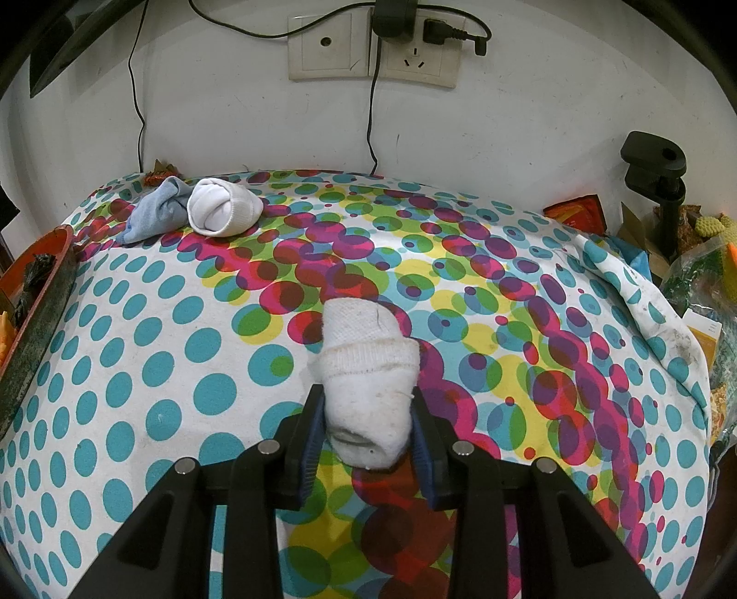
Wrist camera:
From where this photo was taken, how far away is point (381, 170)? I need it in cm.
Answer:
The camera is 28.7 centimeters from point (381, 170).
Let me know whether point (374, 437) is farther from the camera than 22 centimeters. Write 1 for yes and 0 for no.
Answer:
0
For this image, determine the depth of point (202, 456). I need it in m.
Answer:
Roughly 0.105 meters.
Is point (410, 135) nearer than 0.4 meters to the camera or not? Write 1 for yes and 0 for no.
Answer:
1
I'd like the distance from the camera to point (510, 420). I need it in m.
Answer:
It's 0.122 meters away.
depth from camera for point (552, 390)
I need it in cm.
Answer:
Somewhere near 13.1 centimeters.
